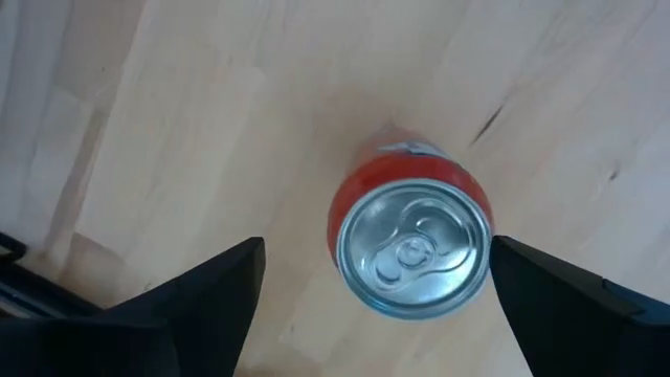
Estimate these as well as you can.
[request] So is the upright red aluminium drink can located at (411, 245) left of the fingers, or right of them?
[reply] right
